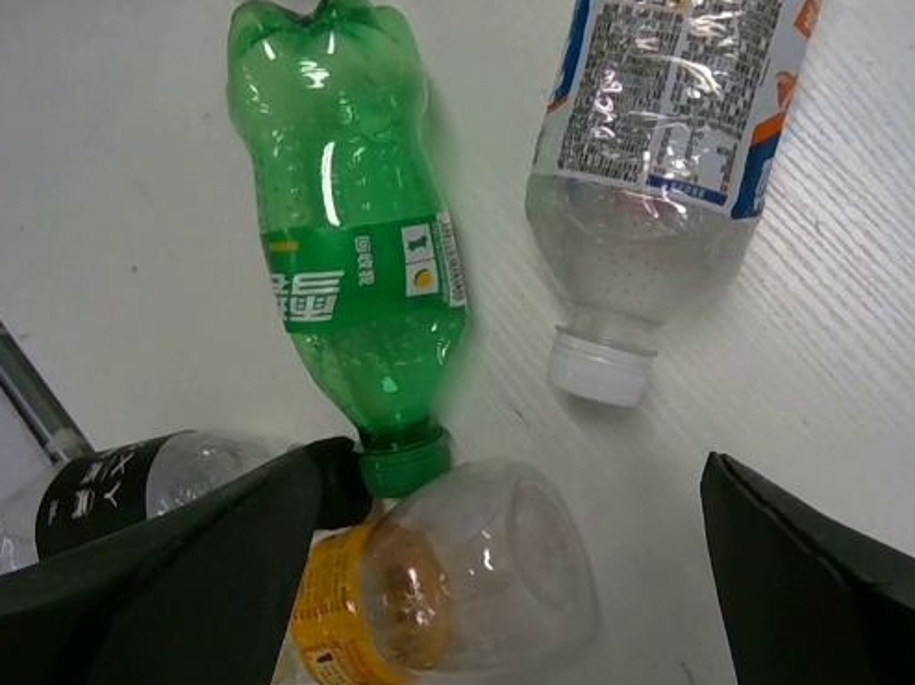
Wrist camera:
**If horizontal pixel positions are counted from the image's left edge, is the white-capped bottle at (693, 26)'s value smaller or larger than the gripper's?**
larger

**Trimming the picture strip by strip from its top, does the white-capped bottle at (693, 26) survive longer than the orange label at (330, 634)?**
no

**Turn the image upside down: which of the green bottle at (326, 87) or the orange label at (330, 634) would now appear higher?**
the orange label

**Suppose the orange label at (330, 634) and the white-capped bottle at (693, 26) swapped spots. In the image, which side of the orange label at (330, 634) would the white-capped bottle at (693, 26) then be on: left or right?**
left

